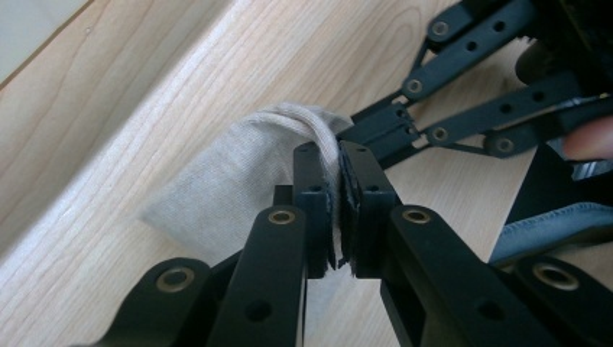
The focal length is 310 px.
Looking at this photo, would you say the surface at [101, 190] is nearer to the camera than the surface at [313, 250]? Answer yes or no.
=> no
Would you say the surface at [314, 114] lies more than 26 cm from where the camera is? Answer yes or no.
=> no
Does the surface at [35, 165] lie beyond 8 cm of the camera? Answer yes or no.
=> yes
I'd like the distance from the camera to the surface at [249, 197]. No need to be exact.
=> about 13 cm
How much distance separates the camera from the surface at [203, 107]? No need to be exact.
=> about 15 cm
What's the depth of the surface at [317, 96] in this frame? No need to be exact.
=> about 16 cm
